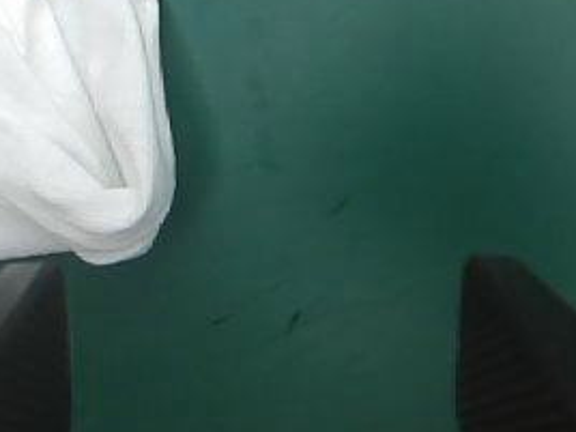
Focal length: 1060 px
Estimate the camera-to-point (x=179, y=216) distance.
27.7 cm
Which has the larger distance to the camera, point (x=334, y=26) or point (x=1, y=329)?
Point (x=334, y=26)
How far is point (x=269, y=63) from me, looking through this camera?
26.8 cm
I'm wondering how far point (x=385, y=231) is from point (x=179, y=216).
5.3 cm
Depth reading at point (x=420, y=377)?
27.3 cm
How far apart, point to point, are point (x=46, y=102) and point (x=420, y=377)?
11.8 cm
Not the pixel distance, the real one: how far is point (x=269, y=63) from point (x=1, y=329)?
17.4 cm
